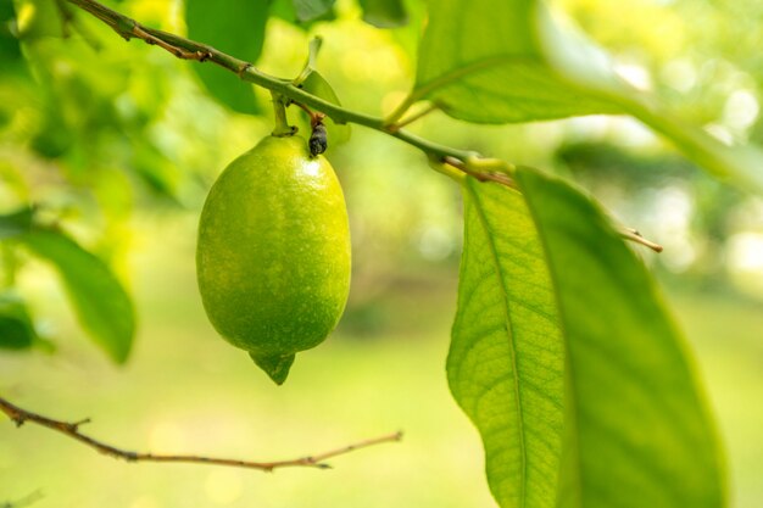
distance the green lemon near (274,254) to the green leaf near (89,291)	22cm
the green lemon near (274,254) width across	5cm
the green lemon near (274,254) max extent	7cm
